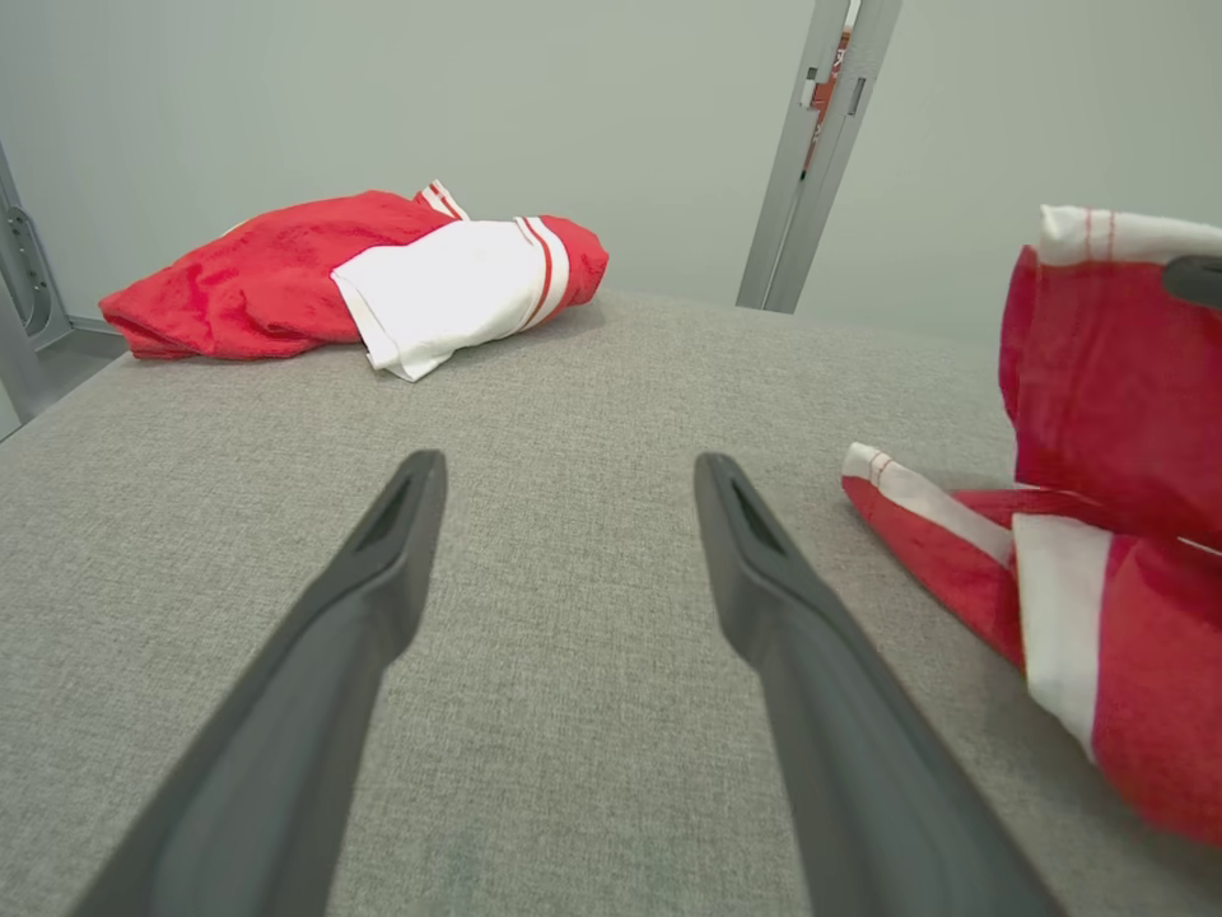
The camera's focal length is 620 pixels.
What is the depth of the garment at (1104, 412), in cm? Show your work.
Physical size ≈ 14.7 cm
Edge pixels: (1104, 212), (1104, 772)
Size in the image = 772 - 212 = 560 px
Depth = focal length · physical size / size in the image = 620 · 14.7 / 560 = 16.3 cm
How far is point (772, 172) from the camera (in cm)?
67.6
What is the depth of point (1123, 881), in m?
0.160
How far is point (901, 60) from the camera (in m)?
0.599
